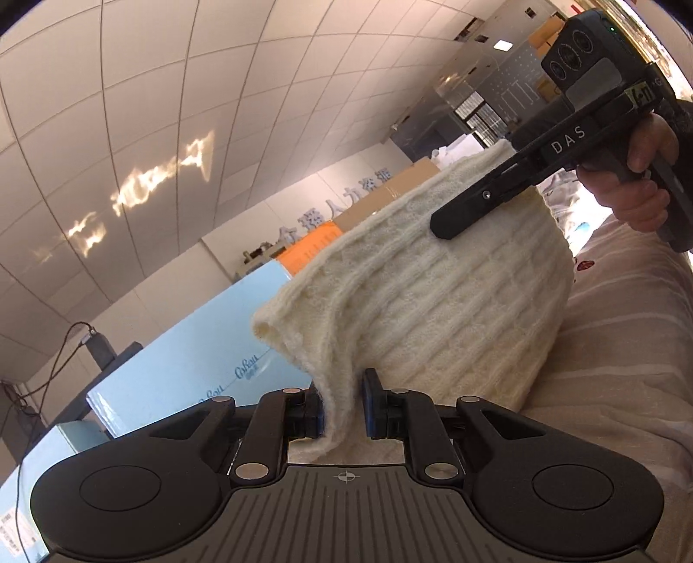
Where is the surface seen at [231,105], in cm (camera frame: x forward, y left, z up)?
(229.3, 100.9, 164.9)

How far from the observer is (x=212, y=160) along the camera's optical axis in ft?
9.32

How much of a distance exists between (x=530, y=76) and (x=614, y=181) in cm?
668.1

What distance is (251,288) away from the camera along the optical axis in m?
0.62

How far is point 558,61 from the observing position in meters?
0.14

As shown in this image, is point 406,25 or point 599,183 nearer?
point 599,183

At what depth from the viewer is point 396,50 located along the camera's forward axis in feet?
10.10

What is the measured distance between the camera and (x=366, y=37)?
251.4 centimetres

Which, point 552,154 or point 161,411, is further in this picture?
point 161,411

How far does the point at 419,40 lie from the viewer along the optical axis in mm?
3072

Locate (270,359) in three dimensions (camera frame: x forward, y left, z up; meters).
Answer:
(0.573, 0.143, -0.114)

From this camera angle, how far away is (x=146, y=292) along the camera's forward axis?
3652 millimetres

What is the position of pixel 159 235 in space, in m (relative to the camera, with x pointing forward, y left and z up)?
(3.205, 2.161, 0.705)

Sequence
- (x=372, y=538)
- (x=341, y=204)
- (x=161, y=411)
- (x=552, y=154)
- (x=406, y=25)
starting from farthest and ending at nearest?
(x=341, y=204)
(x=406, y=25)
(x=161, y=411)
(x=552, y=154)
(x=372, y=538)

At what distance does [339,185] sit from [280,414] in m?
5.60

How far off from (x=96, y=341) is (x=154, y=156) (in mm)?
2349

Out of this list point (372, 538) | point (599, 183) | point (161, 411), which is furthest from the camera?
point (161, 411)

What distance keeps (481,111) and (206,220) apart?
18.091 ft

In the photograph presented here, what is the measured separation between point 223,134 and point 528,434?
321.8 centimetres

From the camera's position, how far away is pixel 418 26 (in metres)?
2.76

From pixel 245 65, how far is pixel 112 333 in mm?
3435

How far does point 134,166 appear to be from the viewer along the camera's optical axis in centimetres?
201.6

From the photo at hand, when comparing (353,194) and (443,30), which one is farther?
(353,194)
